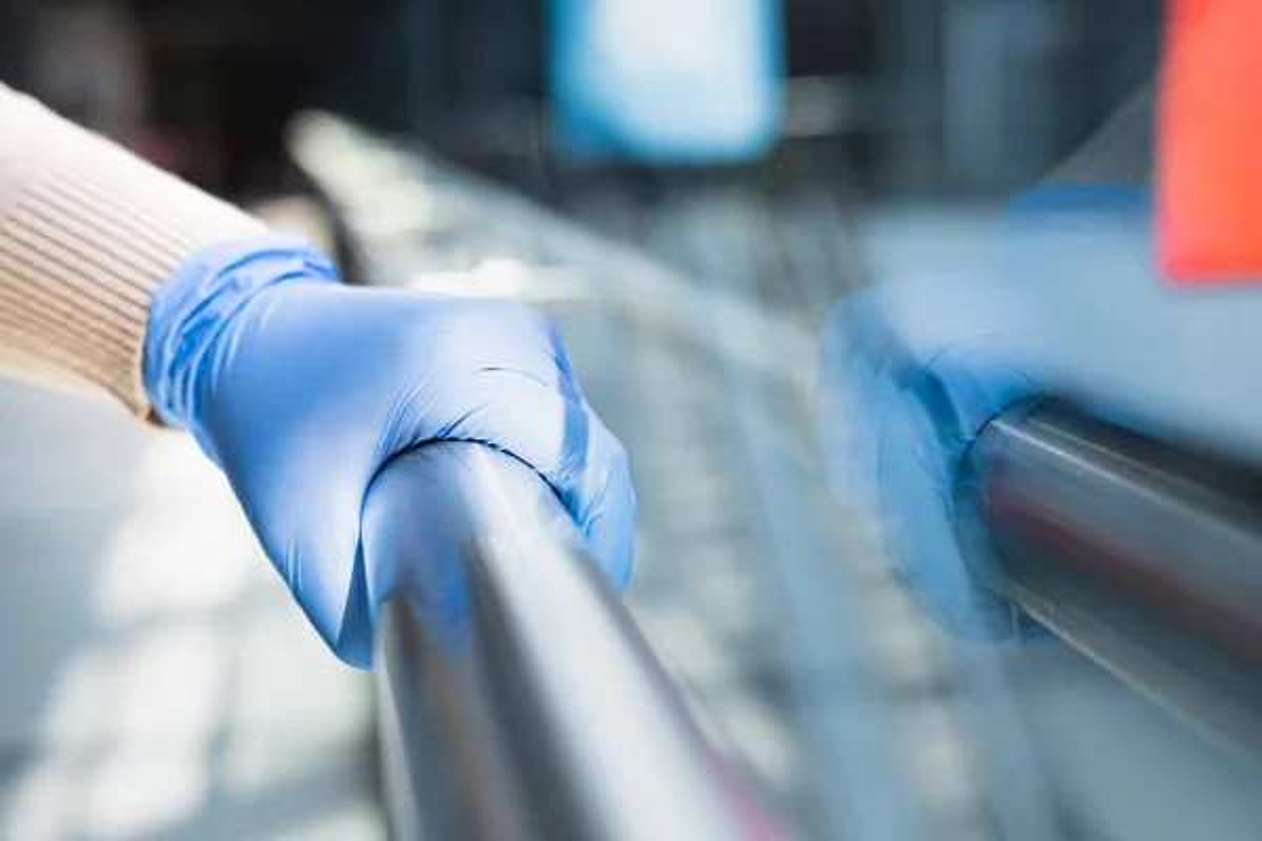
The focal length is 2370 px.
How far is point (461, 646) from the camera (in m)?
0.593
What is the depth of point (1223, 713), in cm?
65.5
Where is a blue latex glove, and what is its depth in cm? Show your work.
Location: (360, 408)
Endpoints: (146, 341), (634, 497)
Span in the image = sqrt((634 - 146)^2 + (497 - 341)^2) = 512 px
Real span: about 16.5 cm
Distance from the camera = focal length * real span / span in the image = 2370 * 16.5 / 512 = 76.4 cm
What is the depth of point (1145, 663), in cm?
68.4
